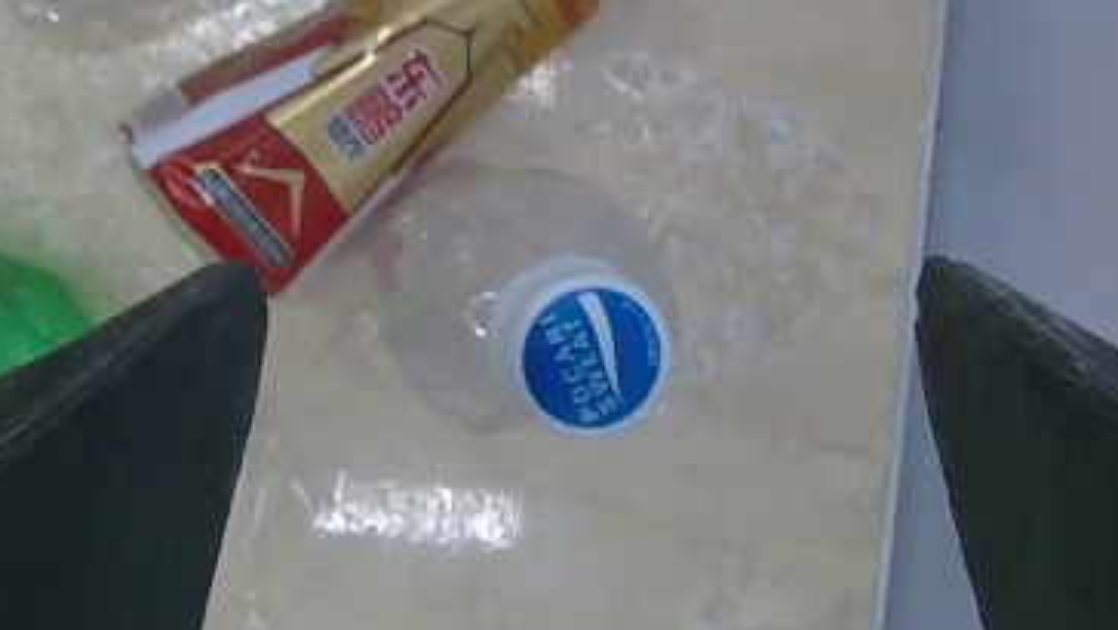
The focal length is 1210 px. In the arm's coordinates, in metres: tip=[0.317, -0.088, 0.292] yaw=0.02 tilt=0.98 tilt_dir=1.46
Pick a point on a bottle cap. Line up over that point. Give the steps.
Bottle cap: pixel (578, 336)
Going straight down, the gripper lands at: (516, 272)
Gap right in the image ≈ 0.010 m
Gap up in the image ≈ -0.011 m
Image right, in the arm's axes = (cos(yaw), sin(yaw)) = (cos(0.02), sin(0.02)) = (1.000, 0.020)
Image up, in the arm's axes = (-sin(yaw), cos(yaw)) = (-0.020, 1.000)
Move = gap right × image right + gap up × image up = 0.010 × (1.000, 0.020) + (-0.011) × (-0.020, 1.000) = (0.010, -0.011) m
New position = tip + move = (0.317, -0.088) + (0.010, -0.011) = (0.327, -0.099) m
Length of the move = √(0.010² + (-0.011)²) = 0.015 m
Already lined up (within 0.02 m)? 0.015 < 0.02, so yes
